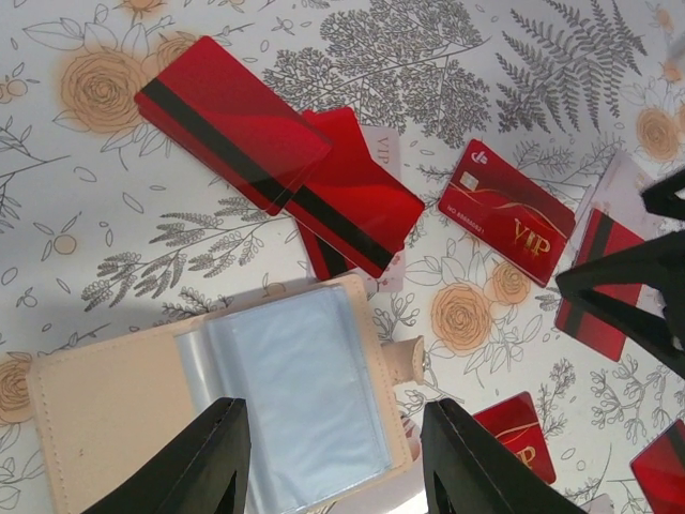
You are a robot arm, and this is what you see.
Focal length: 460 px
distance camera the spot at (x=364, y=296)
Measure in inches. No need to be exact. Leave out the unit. 10
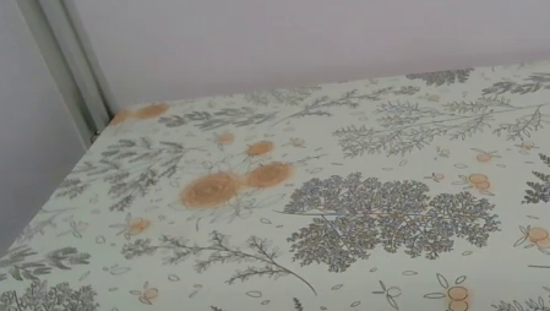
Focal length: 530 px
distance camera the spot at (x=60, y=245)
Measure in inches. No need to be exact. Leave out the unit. 14
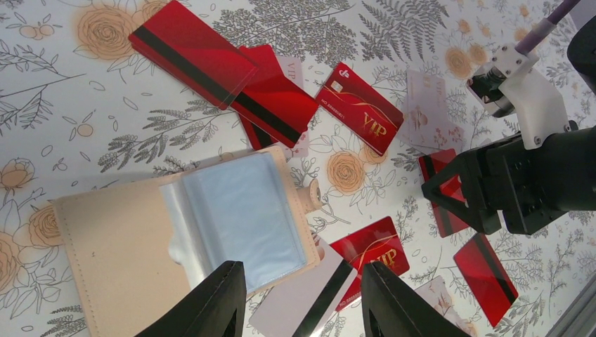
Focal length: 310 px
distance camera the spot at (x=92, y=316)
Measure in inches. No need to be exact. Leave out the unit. 7
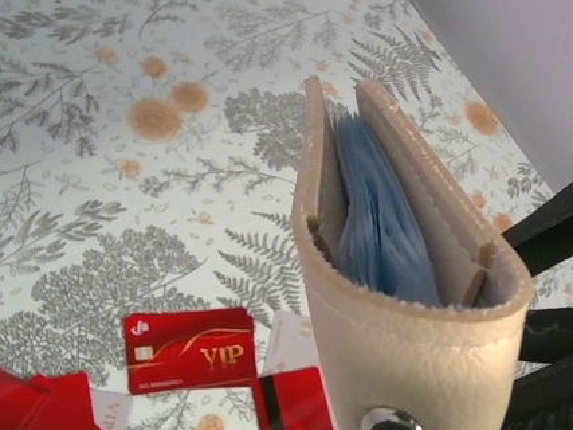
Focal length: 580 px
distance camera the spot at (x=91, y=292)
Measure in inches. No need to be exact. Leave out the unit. 17
